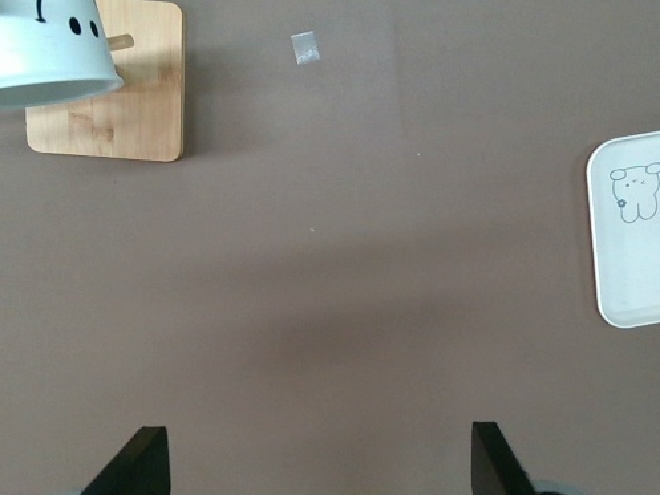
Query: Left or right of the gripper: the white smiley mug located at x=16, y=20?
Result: Left, no doubt.
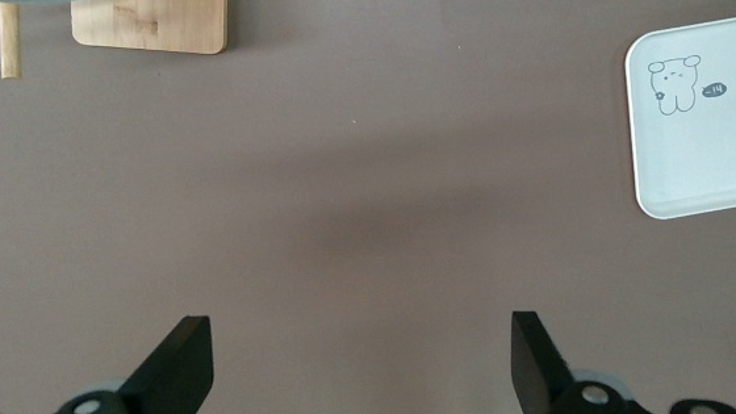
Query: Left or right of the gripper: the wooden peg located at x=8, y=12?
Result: Left, no doubt.
